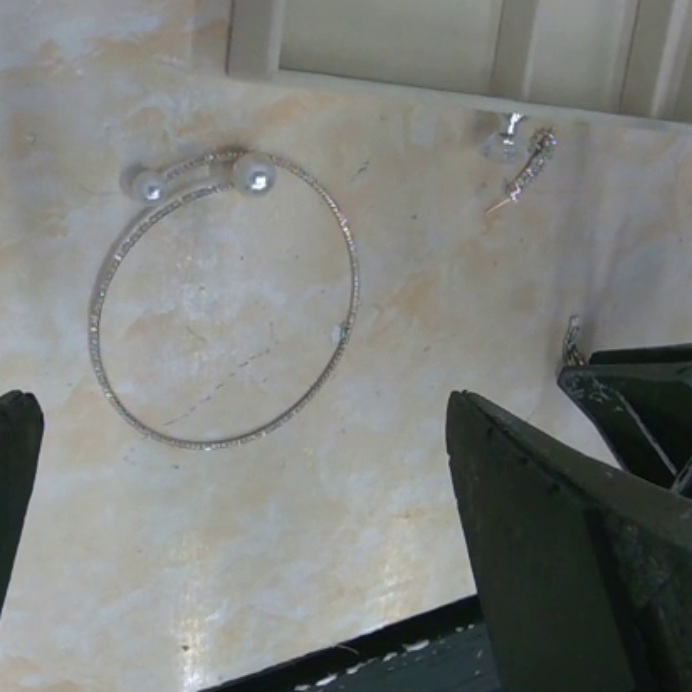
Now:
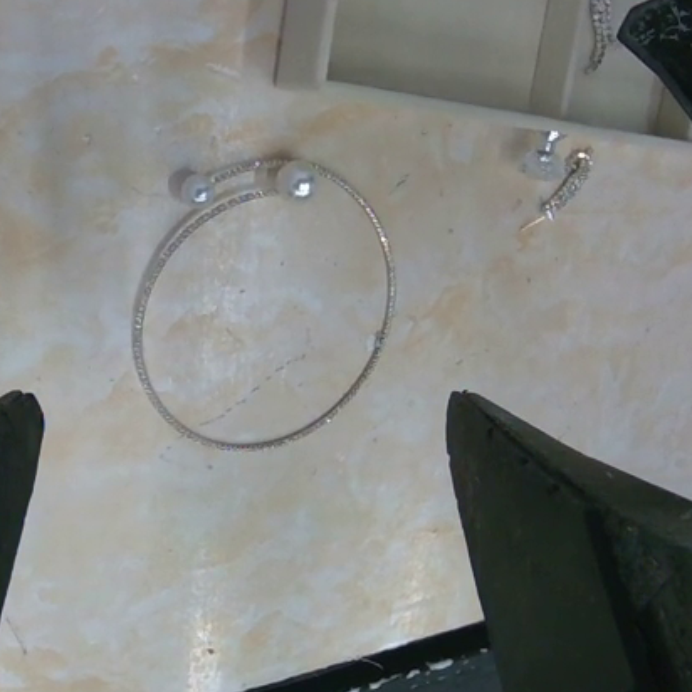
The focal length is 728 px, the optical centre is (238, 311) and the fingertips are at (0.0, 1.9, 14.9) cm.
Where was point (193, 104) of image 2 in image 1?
[142, 98]
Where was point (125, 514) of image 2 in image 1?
[90, 518]
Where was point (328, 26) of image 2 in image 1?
[279, 12]
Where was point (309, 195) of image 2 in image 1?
[266, 188]
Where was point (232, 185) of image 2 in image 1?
[186, 180]
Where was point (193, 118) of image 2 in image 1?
[143, 112]
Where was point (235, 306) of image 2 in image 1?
[195, 304]
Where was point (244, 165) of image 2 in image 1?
[197, 159]
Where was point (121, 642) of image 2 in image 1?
[93, 645]
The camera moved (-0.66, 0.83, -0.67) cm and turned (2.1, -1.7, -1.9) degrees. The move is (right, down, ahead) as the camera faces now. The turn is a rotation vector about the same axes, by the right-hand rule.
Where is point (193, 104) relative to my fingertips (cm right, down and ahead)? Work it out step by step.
Same point in image 1: (142, 98)
Lens distortion: small
With the camera's turn undone = (142, 98) rotated by (-2.1, 1.7, 1.9) degrees = (171, 125)
Shift in x = 171 - 193 = -22 px
Pixels from centre = 171 - 238 = -67 px
Depth = (focal length × move right - pixels from centre × move ahead) / shift = (728 × (-0.66) - (-67) × (-0.67)) / (-22) = (-480.48 - 44.89) / (-22) = -525.37 / (-22) = 23.9 cm
Right of the camera = (x - centre x) × depth / focal length = (193 - 238) × 23.9 / 728 = -1.5 cm
Down from the camera = (y - centre y) × depth / focal length = (104 - 311) × 23.9 / 728 = -6.8 cm
Offset = (right, down, depth) - fingertips = (-1.5, -6.8, 23.9) - (0.0, 1.9, 14.9) = (-1.5, -8.7, 9.0) cm
Between the fingers? no
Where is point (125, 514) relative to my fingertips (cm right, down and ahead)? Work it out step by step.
Same point in image 1: (90, 518)
Lens distortion: small
With the camera's turn undone = (90, 518) rotated by (-2.1, 1.7, 1.9) degrees = (104, 541)
Shift in y = 541 - 514 = 27 px
Pixels from centre = 541 - 311 = 230 px
Depth = (focal length × move down - pixels from centre × move ahead) / shift = (728 × 0.83 - 230 × (-0.67)) / 27 = (604.24 - (-154.1)) / 27 = 758.34 / 27 = 28.1 cm
Right of the camera = (x - centre x) × depth / focal length = (125 - 238) × 28.1 / 728 = -4.4 cm
Down from the camera = (y - centre y) × depth / focal length = (514 - 311) × 28.1 / 728 = 7.8 cm
Offset = (right, down, depth) - fingertips = (-4.4, 7.8, 28.1) - (0.0, 1.9, 14.9) = (-4.4, 5.9, 13.2) cm
Between the fingers? no
